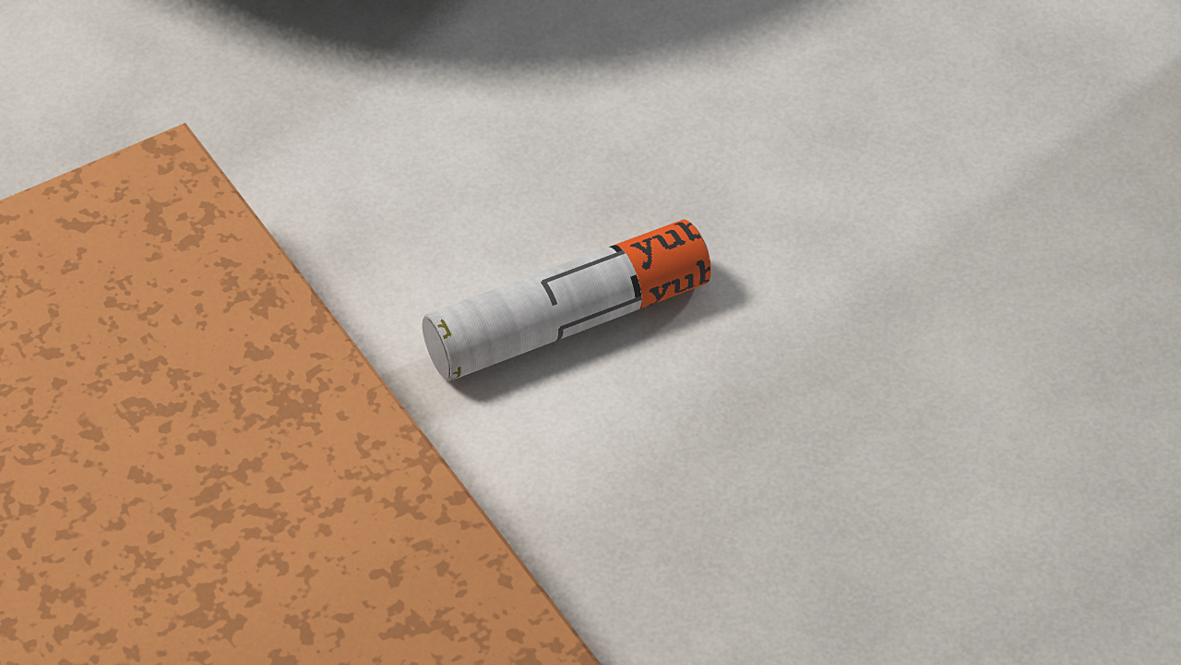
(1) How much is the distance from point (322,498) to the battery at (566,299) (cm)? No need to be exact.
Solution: 6 centimeters
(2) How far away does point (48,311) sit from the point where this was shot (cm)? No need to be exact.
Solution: 38 centimeters
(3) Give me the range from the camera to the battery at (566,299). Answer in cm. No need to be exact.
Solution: 40 centimeters
